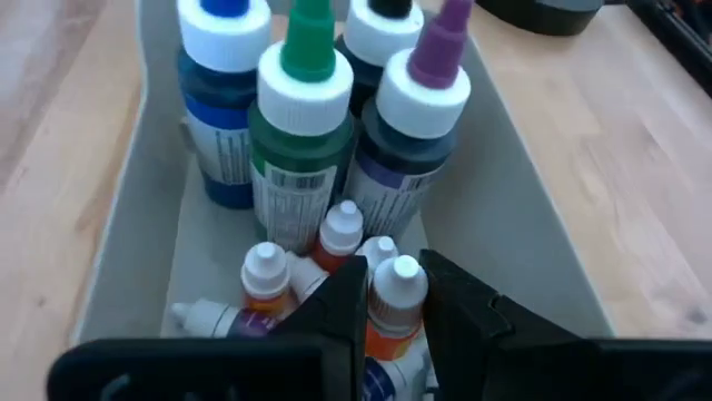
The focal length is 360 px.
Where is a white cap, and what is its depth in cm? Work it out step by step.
Location: (418, 109)
Opposite edges: (380, 82), (461, 111)
Span in pixels = sqrt((461 - 380)^2 + (111 - 82)^2) = 86 px
Physical span: about 2.7 cm
Depth = focal length * physical span / span in pixels = 360 * 2.7 / 86 = 11.3 cm
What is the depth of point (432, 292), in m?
0.087
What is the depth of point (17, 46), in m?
0.217
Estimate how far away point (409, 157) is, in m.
0.122
